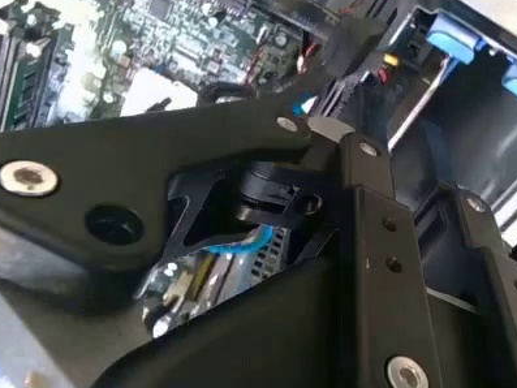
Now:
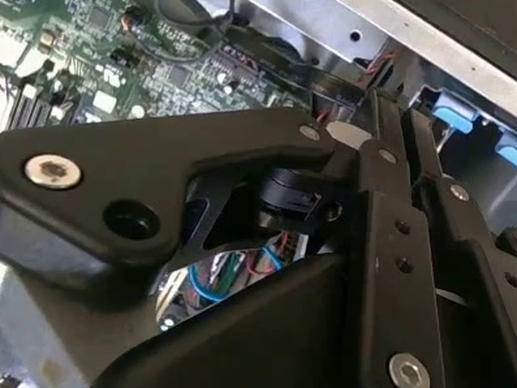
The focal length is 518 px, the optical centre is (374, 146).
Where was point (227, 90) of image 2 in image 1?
[212, 22]
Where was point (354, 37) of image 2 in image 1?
out of view
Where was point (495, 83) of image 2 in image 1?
[502, 2]
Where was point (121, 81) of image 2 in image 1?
[99, 14]
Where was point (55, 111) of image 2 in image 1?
[31, 48]
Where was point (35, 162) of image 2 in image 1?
on the gripper
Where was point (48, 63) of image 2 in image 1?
out of view
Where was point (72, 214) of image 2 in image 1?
on the gripper
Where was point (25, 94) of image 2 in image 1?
out of view
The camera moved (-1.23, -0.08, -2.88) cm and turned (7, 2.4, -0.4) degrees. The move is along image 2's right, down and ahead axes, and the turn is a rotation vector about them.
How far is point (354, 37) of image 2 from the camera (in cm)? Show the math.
Same point in image 1: out of view, so can't triangulate
Depth ≈ 25.2 cm
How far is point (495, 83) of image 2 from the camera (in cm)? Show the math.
Same point in image 1: (502, 2)
Lens distortion: small
With the camera's turn undone = (502, 2) rotated by (-7, -2.4, 0.4) degrees = (477, 70)
Shift in x = 477 - 495 = -18 px
Pixels from centre = 477 - 374 = 103 px
Depth = (focal length × move right - pixels from centre × move ahead) / shift = (518 × (-1.23) - 103 × (-2.88)) / (-18) = (-637.14 - (-296.64)) / (-18) = -340.5 / (-18) = 18.9 cm
